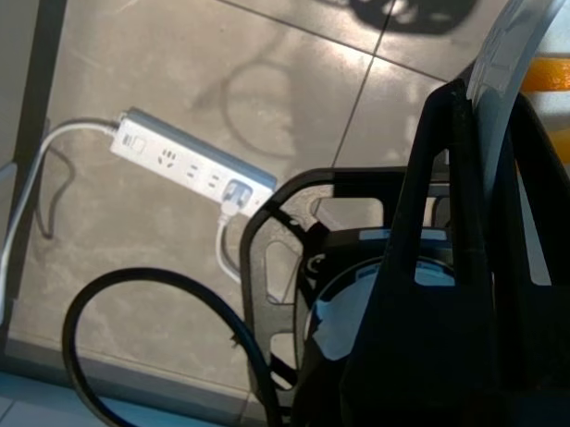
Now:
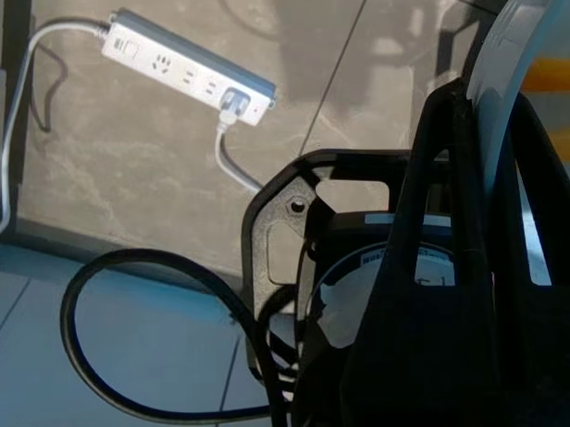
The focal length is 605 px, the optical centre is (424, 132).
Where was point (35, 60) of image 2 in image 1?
[45, 163]
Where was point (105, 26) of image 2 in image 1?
[115, 124]
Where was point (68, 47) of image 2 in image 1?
[77, 149]
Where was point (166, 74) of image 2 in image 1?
[170, 168]
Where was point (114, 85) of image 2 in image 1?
[119, 186]
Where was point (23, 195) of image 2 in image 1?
[17, 311]
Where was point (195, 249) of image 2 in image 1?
[192, 366]
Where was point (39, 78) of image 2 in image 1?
[47, 181]
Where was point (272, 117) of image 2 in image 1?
hidden
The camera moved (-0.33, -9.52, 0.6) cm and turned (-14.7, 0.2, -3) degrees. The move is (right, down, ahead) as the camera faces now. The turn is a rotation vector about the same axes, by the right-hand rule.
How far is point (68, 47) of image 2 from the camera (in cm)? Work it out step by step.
Same point in image 1: (77, 149)
Lens distortion: small
With the camera's turn undone = (77, 149) rotated by (14.7, -0.2, 3) degrees = (67, -28)
Disparity in y = -28 - 47 = -75 px
Pixels from centre = -28 - 132 = -160 px
Depth = (focal length * move down - pixels from centre * move ahead) / disparity = (605 * (-9.52) - (-160) * 0.6) / (-75) = (-5759.6 - (-96)) / (-75) = -5663.6 / (-75) = 75.5 cm
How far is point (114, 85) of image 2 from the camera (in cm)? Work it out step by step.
Same point in image 1: (119, 186)
Lens distortion: small
With the camera's turn undone = (119, 186) rotated by (14.7, -0.2, 3) degrees = (114, 13)
Disparity in y = 13 - 85 = -72 px
Pixels from centre = 13 - 132 = -119 px
Depth = (focal length * move down - pixels from centre * move ahead) / disparity = (605 * (-9.52) - (-119) * 0.6) / (-72) = (-5759.6 - (-71.4)) / (-72) = -5688.2 / (-72) = 79.0 cm
